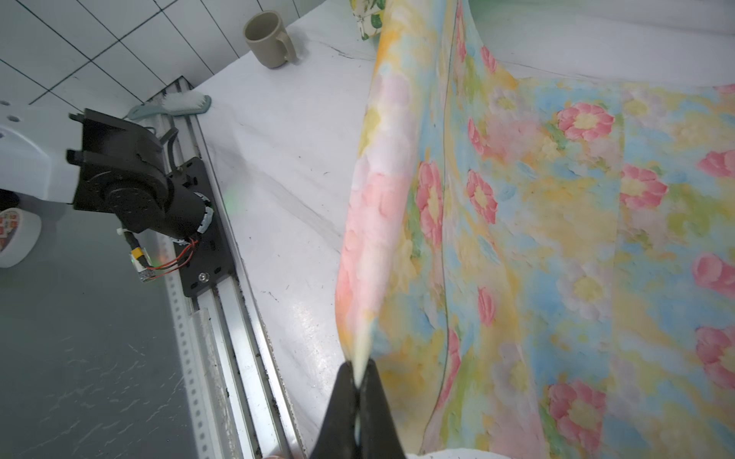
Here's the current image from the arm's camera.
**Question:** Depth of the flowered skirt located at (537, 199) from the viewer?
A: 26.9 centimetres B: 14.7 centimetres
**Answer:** A: 26.9 centimetres

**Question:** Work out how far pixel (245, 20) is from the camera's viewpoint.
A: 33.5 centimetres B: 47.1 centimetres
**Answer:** B: 47.1 centimetres

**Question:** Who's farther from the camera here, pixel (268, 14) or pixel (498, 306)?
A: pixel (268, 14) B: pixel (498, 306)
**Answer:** A: pixel (268, 14)

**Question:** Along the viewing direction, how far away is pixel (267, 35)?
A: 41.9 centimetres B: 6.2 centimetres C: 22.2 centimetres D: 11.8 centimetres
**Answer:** A: 41.9 centimetres

